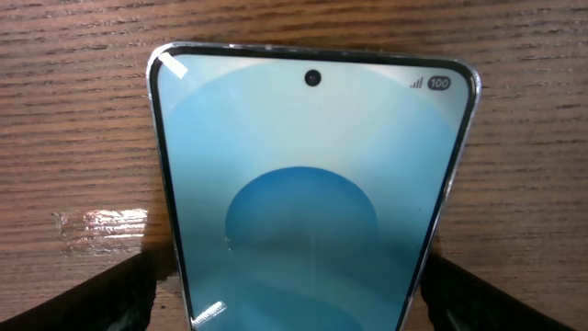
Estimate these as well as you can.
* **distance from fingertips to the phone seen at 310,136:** 4.8cm
